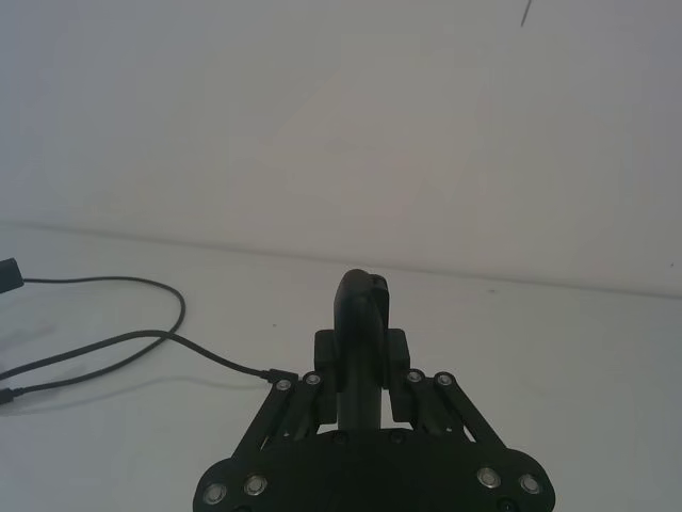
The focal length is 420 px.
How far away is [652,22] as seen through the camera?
1.188ft

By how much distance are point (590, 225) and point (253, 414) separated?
40.7 cm

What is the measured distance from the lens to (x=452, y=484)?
97mm

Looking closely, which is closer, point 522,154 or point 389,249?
point 522,154

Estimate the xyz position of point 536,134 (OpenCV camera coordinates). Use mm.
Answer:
(202, -124, 426)

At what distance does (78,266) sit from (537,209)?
0.542 meters

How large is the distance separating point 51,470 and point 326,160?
0.381 metres

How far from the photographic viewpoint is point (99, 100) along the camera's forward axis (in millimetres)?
523

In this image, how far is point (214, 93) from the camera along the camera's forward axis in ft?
1.585

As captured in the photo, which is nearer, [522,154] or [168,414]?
[168,414]

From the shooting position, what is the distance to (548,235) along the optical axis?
0.480 metres

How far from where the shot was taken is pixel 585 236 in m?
0.471

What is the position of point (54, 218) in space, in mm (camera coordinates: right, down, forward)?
(-431, -58, 633)

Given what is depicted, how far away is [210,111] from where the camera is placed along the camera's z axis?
1.631 ft

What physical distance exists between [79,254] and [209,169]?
19.4cm

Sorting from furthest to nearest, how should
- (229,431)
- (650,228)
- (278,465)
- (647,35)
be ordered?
(650,228), (647,35), (229,431), (278,465)

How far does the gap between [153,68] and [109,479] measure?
426 millimetres

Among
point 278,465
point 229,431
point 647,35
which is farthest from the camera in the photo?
point 647,35

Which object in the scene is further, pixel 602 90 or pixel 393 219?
pixel 393 219

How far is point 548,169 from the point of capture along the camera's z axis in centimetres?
44.2

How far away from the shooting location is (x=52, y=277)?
0.483 m

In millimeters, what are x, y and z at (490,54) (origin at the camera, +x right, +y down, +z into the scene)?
(145, -192, 396)

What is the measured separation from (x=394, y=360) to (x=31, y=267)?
0.530 metres
